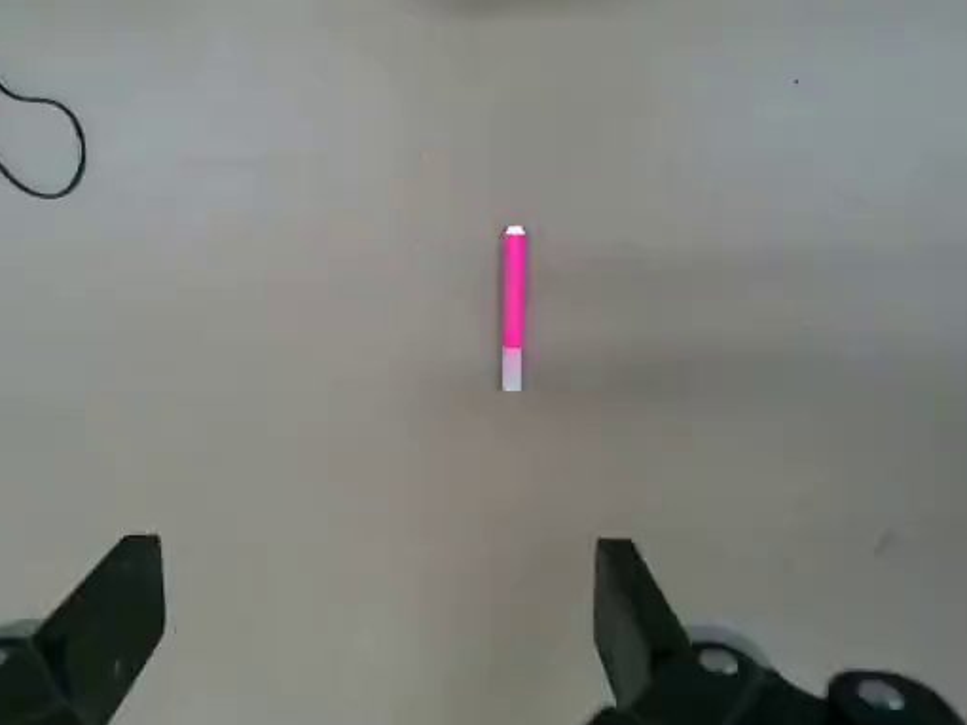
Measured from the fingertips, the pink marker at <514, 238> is 44.3 centimeters away.
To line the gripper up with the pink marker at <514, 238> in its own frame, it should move 7.3 centimeters to the right and 5.3 centimeters up.
